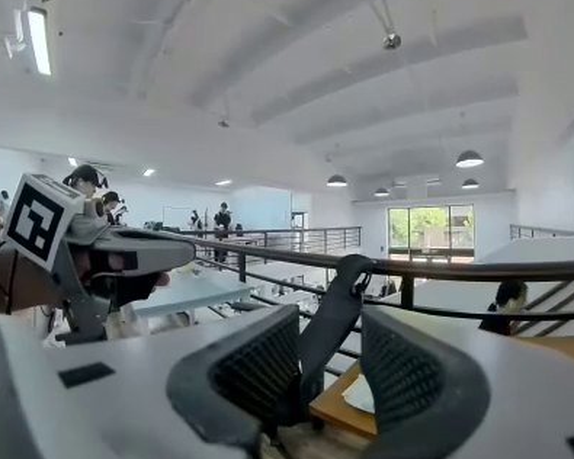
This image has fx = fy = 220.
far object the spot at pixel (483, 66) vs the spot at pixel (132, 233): the spot at pixel (483, 66)
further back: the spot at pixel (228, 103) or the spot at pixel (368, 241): the spot at pixel (368, 241)
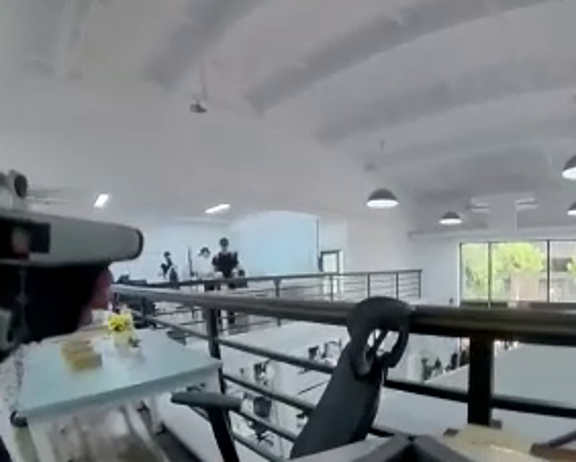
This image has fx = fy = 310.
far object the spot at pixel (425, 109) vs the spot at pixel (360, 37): the spot at pixel (425, 109)
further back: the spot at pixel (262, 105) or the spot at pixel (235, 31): the spot at pixel (262, 105)
